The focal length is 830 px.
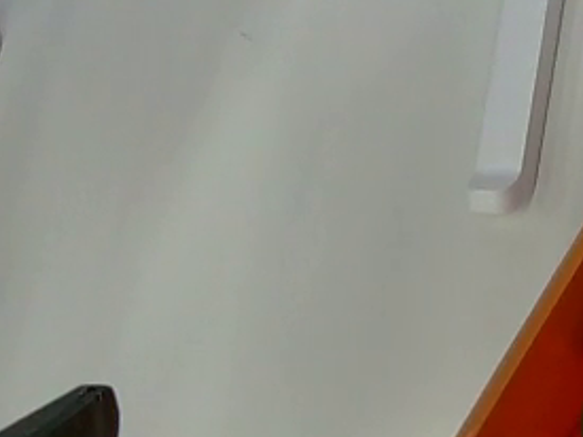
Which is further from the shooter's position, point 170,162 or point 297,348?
point 170,162

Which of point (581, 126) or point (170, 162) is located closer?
point (581, 126)

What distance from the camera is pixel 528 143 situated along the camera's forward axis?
0.455m

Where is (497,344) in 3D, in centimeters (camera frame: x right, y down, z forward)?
(11.5, 7.0, 45.3)

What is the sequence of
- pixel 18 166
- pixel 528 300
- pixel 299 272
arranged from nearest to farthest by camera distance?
1. pixel 528 300
2. pixel 299 272
3. pixel 18 166

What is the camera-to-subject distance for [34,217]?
27.01 inches

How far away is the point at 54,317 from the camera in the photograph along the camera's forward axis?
64.7cm

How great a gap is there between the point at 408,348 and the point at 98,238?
275 mm

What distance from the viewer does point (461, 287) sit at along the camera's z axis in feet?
1.551

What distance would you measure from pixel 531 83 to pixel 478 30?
0.067m

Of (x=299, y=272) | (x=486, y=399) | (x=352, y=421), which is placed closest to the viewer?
(x=486, y=399)

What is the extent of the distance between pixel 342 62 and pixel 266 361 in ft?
0.667

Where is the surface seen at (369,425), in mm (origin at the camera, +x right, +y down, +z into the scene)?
(47, 122, 481)

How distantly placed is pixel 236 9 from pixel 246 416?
0.968 ft

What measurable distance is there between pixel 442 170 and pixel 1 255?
0.387 metres

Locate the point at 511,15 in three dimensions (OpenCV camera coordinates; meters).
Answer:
(0.127, -0.116, 0.480)

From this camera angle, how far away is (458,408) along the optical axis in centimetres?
45.4

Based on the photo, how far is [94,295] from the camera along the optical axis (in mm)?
629

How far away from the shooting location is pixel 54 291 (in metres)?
0.654

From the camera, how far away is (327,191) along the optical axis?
0.540 meters

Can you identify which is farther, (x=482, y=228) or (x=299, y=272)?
(x=299, y=272)

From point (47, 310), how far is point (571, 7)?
1.426 ft

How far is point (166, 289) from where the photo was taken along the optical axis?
1.945 feet
